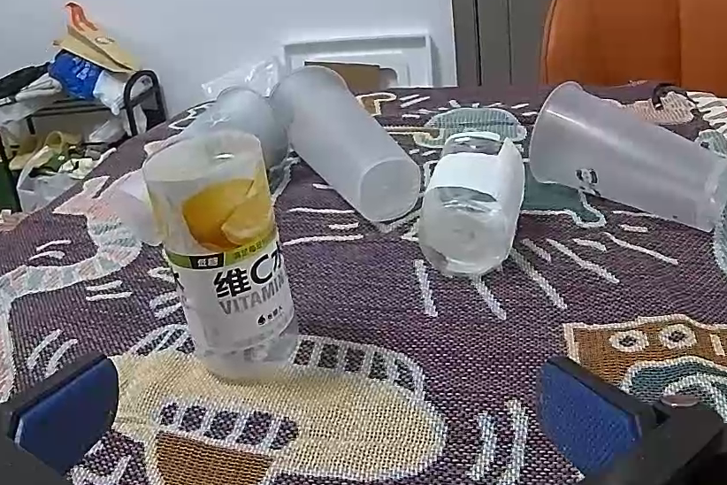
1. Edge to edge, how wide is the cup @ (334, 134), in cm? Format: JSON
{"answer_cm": 6.3}
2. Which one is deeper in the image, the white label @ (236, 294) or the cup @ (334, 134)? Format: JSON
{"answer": "cup"}
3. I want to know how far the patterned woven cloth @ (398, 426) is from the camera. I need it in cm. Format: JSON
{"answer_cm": 30.4}
